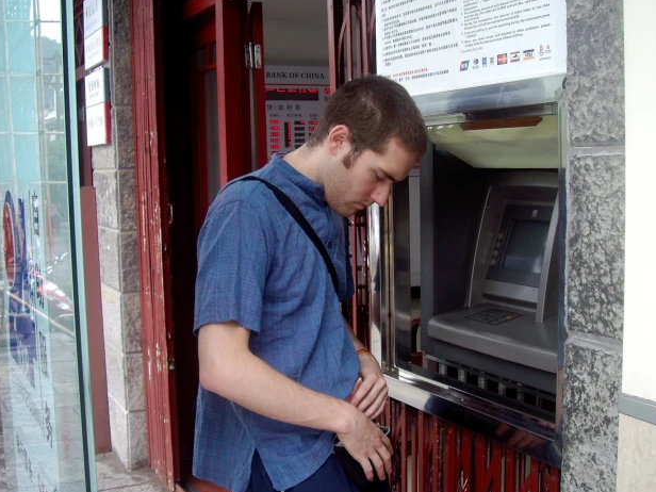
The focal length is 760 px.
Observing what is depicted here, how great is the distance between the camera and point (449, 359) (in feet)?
7.38

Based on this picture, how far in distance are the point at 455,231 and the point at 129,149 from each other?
2449 mm

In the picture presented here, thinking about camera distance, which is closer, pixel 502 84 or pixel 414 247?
pixel 502 84

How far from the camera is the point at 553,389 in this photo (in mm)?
1897

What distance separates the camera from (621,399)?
143cm

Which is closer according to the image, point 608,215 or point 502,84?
point 608,215

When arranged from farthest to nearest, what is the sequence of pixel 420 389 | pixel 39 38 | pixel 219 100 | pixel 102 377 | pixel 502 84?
1. pixel 102 377
2. pixel 219 100
3. pixel 420 389
4. pixel 502 84
5. pixel 39 38

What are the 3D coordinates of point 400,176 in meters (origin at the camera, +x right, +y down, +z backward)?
(0.15, -0.14, -1.58)

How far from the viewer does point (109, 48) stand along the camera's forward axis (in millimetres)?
4144

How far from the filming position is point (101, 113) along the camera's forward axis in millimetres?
4242

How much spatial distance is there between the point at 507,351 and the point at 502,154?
1.76ft

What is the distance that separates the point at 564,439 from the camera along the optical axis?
1679 millimetres

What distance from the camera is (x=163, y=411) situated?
13.2 feet

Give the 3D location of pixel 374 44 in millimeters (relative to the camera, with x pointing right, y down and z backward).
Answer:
(140, -611, -2316)

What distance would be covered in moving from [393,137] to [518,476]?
1.03 meters

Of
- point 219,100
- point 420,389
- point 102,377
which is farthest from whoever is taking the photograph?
point 102,377

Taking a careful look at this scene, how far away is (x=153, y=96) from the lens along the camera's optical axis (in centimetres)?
383

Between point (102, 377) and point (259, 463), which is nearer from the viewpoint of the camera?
point (259, 463)

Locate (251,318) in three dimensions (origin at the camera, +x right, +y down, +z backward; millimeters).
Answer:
(-142, 136, -1425)

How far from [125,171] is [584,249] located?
3090mm

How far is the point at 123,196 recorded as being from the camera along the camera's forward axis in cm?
418

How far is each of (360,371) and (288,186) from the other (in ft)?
1.40

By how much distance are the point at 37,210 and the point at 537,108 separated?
3.70ft
